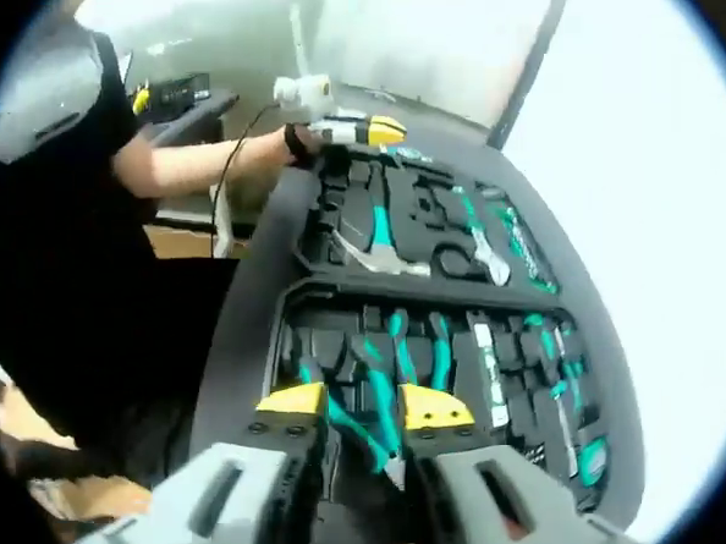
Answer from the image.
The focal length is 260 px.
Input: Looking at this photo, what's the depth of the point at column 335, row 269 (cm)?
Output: approx. 23 cm
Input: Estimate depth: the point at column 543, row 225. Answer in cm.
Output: approx. 46 cm
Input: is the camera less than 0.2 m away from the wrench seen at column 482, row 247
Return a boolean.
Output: false
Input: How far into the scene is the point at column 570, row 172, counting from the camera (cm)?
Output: approx. 51 cm
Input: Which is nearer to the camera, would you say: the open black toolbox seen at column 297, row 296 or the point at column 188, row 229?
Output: the open black toolbox seen at column 297, row 296
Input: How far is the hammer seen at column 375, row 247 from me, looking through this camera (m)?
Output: approx. 0.27 m
